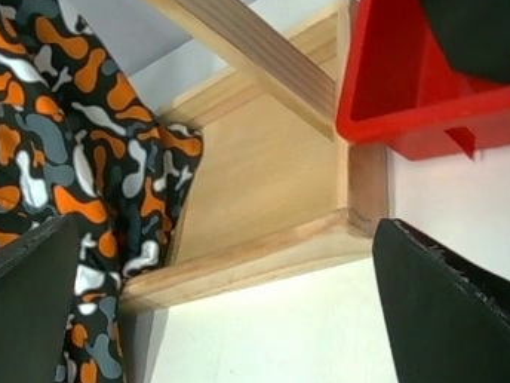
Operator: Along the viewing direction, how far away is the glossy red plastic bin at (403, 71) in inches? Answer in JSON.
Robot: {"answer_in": 17.9}
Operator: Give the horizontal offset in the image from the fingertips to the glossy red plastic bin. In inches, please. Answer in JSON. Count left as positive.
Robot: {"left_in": -5.6}
